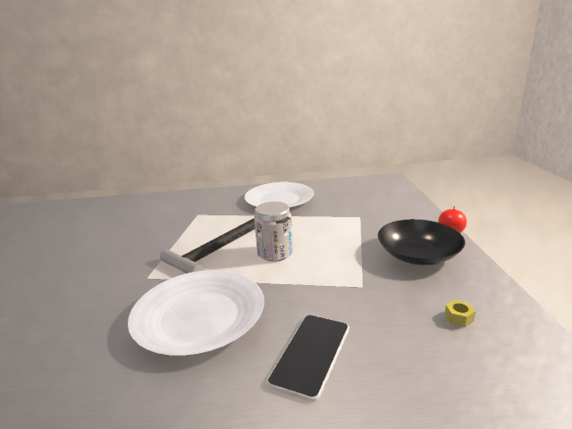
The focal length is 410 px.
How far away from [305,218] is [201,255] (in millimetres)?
292

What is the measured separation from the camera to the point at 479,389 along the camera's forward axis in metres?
0.54

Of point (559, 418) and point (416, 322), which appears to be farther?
point (416, 322)

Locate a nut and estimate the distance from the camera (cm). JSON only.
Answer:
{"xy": [459, 313], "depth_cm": 64.4}

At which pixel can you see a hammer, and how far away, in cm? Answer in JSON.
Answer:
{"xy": [205, 250], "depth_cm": 87.2}

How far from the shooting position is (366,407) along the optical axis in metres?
0.52

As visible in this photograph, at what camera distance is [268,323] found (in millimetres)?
679

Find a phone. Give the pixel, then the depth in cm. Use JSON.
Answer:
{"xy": [308, 357], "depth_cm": 59.2}

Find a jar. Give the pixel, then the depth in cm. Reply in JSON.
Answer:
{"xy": [273, 231], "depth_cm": 81.7}

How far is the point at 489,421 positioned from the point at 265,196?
2.635 ft

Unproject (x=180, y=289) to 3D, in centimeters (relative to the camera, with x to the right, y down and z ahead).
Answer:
(-19.7, 13.9, 76.1)

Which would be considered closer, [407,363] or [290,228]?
[407,363]

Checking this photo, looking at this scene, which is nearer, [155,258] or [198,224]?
[155,258]

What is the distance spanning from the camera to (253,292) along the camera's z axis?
0.73m

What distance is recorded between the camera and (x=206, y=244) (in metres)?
0.88

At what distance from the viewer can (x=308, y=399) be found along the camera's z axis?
53.1cm

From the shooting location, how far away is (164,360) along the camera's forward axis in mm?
614

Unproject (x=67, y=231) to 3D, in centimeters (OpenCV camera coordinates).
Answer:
(-55.5, 4.4, 103.9)

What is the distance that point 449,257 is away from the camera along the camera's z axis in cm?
76.6

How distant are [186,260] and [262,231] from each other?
164mm

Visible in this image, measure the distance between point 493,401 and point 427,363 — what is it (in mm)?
92
